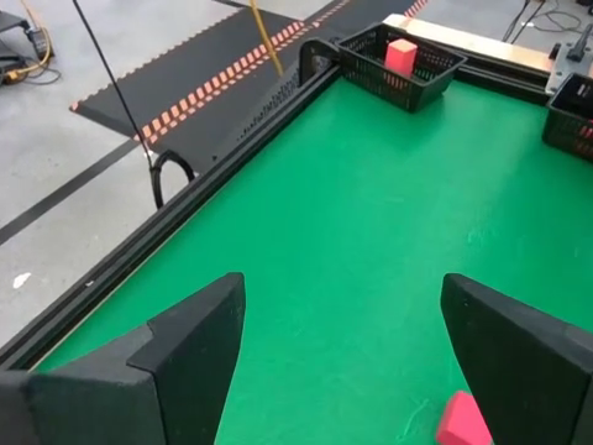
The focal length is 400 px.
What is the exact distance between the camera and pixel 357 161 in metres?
0.484

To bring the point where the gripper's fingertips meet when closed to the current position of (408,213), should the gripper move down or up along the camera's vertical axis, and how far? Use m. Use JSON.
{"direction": "up", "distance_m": 0.030}

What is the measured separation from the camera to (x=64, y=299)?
0.339 meters

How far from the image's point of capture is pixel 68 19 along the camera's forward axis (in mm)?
2735

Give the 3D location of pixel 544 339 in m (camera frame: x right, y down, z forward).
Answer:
(0.043, 0.020, 0.067)

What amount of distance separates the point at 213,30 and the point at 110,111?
3.062ft

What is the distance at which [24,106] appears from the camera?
209.2 cm

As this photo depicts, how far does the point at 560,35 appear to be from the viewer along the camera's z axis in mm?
2547

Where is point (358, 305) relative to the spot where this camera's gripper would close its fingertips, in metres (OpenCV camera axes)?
(0.042, 0.054, 0.246)

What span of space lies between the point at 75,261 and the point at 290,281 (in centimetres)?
134.2

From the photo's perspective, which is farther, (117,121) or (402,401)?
(117,121)

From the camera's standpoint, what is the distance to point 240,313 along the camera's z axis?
10.0cm

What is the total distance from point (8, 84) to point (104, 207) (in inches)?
47.82

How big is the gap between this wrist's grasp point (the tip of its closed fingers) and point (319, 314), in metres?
0.249

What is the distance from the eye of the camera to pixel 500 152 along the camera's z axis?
49.4 cm

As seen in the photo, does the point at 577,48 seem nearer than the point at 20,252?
Yes

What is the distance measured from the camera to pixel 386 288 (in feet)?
1.203

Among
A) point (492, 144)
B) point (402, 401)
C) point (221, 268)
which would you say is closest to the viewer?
point (402, 401)

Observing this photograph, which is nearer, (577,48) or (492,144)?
(492,144)

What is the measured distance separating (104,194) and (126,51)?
1163mm

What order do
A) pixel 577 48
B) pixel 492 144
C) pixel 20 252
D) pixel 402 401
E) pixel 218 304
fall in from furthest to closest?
pixel 20 252
pixel 577 48
pixel 492 144
pixel 402 401
pixel 218 304

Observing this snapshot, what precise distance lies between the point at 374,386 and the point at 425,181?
0.817ft

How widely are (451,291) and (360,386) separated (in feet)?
0.775

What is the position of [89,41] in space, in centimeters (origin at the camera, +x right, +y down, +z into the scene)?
(-130.3, -114.1, 255.0)

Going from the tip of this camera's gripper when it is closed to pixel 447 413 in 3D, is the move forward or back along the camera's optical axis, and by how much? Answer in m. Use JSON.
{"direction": "forward", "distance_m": 0.166}

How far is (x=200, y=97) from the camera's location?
2.073m

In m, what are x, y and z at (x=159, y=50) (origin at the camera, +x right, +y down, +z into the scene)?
(-0.810, -1.024, 2.399)
